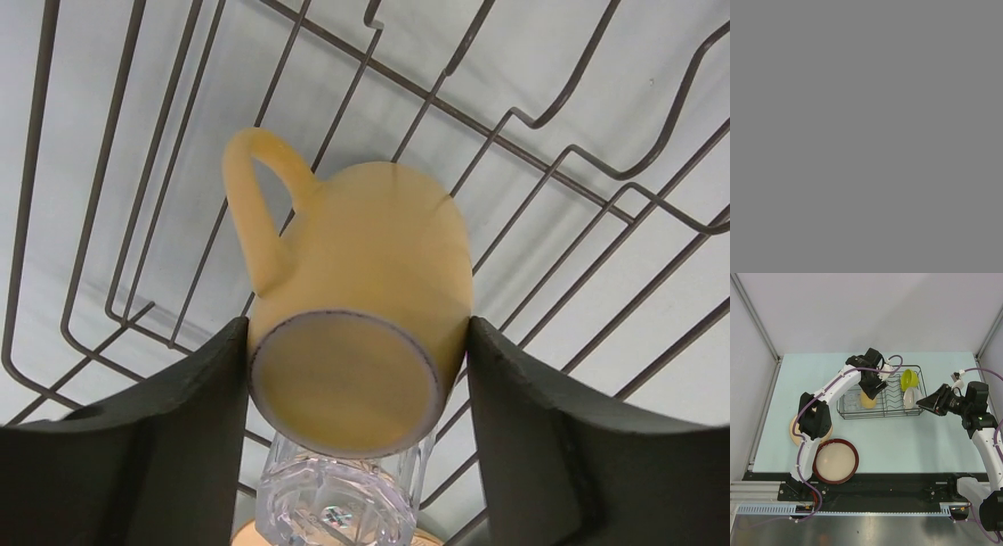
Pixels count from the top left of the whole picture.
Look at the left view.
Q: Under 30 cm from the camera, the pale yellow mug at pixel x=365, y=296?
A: Yes
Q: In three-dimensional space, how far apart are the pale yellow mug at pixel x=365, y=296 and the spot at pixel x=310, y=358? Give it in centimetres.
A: 2.3 cm
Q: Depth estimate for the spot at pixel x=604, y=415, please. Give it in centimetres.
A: 6.9 cm
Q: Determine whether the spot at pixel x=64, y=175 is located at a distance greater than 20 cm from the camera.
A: Yes
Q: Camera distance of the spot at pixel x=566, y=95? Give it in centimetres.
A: 19.2 cm
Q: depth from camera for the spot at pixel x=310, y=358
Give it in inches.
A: 4.8 in
